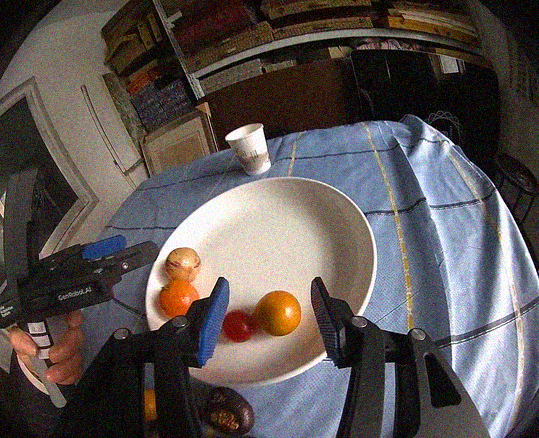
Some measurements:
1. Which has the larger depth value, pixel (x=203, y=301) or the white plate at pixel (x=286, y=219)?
The white plate at pixel (x=286, y=219)
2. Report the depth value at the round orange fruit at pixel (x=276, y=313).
145 mm
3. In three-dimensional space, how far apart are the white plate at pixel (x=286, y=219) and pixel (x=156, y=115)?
1559 mm
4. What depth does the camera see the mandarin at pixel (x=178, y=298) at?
181 mm
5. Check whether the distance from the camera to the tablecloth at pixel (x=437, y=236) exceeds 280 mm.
No
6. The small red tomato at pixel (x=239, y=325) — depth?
155 mm
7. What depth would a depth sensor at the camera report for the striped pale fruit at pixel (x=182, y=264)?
211 mm
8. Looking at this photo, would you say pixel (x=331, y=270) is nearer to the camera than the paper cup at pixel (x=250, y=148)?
Yes
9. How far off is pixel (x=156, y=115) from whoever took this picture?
1222 mm
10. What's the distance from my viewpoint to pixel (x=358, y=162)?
315 mm
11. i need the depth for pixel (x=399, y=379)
52 mm
